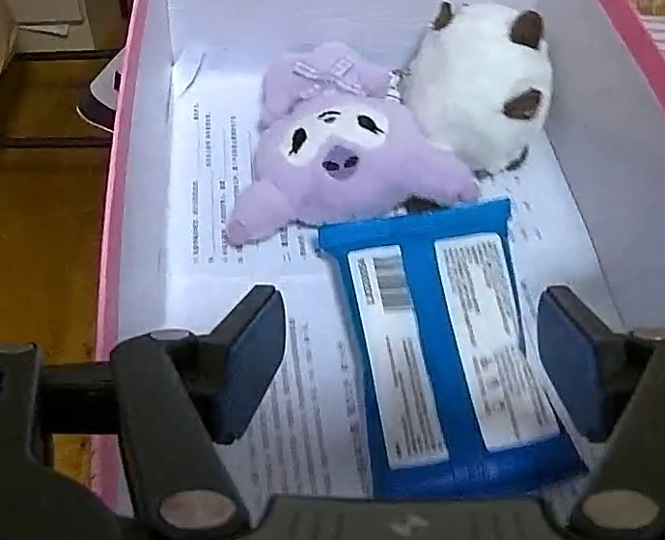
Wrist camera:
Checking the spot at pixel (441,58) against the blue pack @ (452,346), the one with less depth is the blue pack @ (452,346).
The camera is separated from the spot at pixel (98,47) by 129.0cm.
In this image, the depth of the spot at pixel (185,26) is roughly 34.7cm.
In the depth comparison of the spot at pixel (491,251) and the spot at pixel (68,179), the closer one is the spot at pixel (491,251).
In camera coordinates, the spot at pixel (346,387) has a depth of 28.9cm.
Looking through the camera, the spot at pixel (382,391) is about 26.9cm away.
